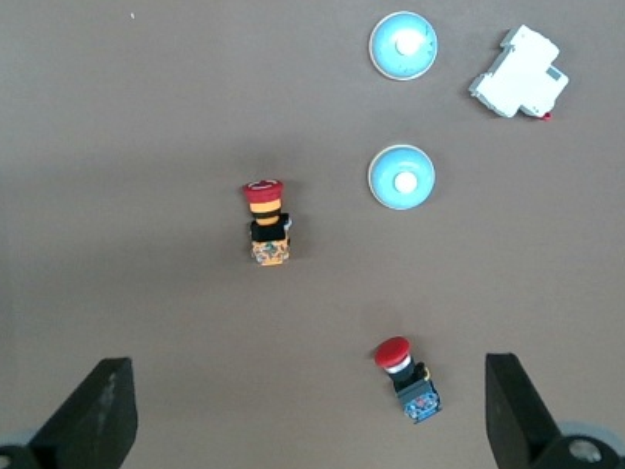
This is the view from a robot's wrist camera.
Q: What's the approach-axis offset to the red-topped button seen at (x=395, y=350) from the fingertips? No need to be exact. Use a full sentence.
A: Along the gripper's pointing direction, the red-topped button seen at (x=395, y=350) lies ahead of the fingertips by 401 millimeters.
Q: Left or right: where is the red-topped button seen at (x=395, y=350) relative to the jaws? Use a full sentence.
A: Horizontally, the red-topped button seen at (x=395, y=350) is offset from the gripper to the right.
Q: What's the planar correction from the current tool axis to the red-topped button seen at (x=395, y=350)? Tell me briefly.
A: You'd move 60 millimeters to the right and 186 millimeters down.
